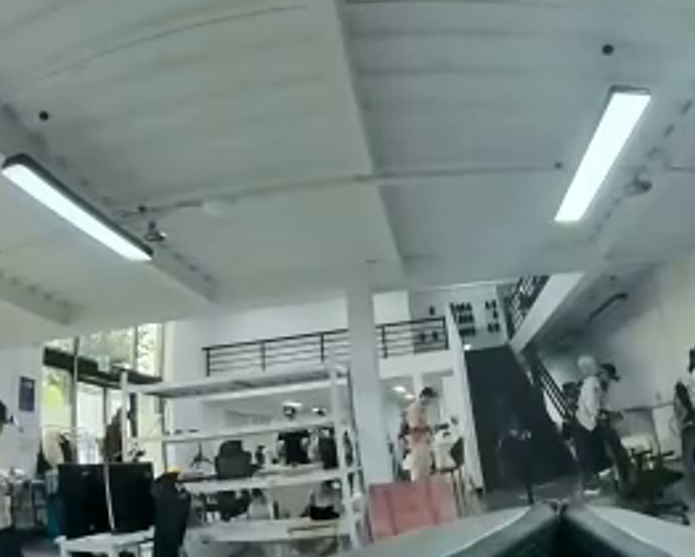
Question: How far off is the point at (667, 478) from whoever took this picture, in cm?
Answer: 244.9cm.

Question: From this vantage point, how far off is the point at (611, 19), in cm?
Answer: 145.4cm.

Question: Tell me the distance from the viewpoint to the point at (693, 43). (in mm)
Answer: 1399mm.

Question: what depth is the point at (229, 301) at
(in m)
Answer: 4.279m.

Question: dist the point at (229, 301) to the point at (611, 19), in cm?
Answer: 389.6cm.

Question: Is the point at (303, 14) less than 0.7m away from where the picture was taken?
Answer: Nope.

